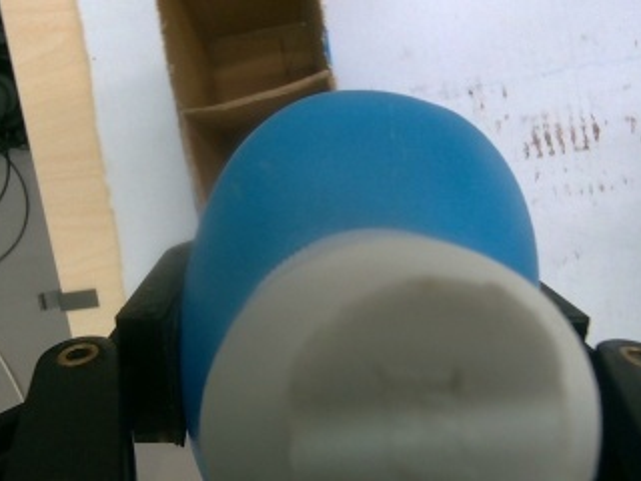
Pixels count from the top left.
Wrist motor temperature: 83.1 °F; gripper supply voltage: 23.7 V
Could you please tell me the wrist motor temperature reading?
The wrist motor temperature is 83.1 °F.
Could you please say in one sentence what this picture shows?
The picture shows a close-up of a blue container with a whitish cap between black gripper jaws, above a white surface with an open cardboard box on it.
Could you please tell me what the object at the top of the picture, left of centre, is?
An open cardboard box.
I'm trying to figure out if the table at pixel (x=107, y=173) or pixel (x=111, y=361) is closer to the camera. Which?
Pretty sure it's pixel (x=111, y=361).
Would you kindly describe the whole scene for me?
A blue, rounded container with a whitish cap fills the middle of the view, between the black jaws of a gripper. Behind it is an open cardboard box with a divider, on a white surface with some brownish marks on the right. Along the left are a light wooden edge, a grey floor and some dark cables.
